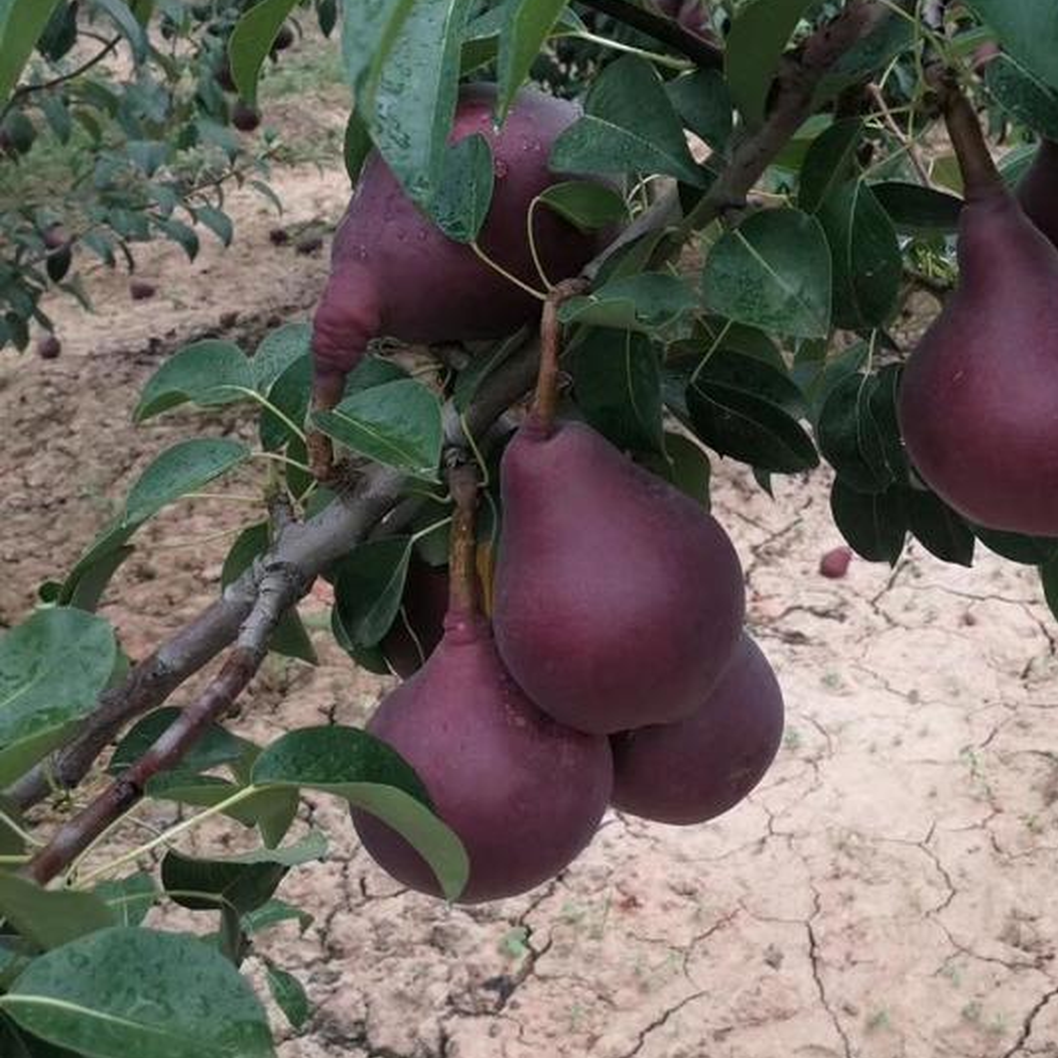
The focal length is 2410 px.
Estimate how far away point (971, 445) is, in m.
0.68
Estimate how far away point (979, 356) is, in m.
0.68
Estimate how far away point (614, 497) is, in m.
0.71
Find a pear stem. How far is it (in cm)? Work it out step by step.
Position in the image: (465, 542)
Opposite edges: (463, 614), (465, 461)
Apparent span = √((465 - 463)² + (614 - 461)²) = 153 px
True span ≈ 4.7 cm
Depth = focal length × true span / apparent span = 2410 × 4.7 / 153 = 74.0 cm
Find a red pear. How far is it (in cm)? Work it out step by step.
Position in the image: (1023, 376)
Opposite edges: (963, 110), (1053, 532)
Apparent span = √((1053 - 963)² + (532 - 110)²) = 431 px
True span ≈ 12.3 cm
Depth = focal length × true span / apparent span = 2410 × 12.3 / 431 = 68.8 cm
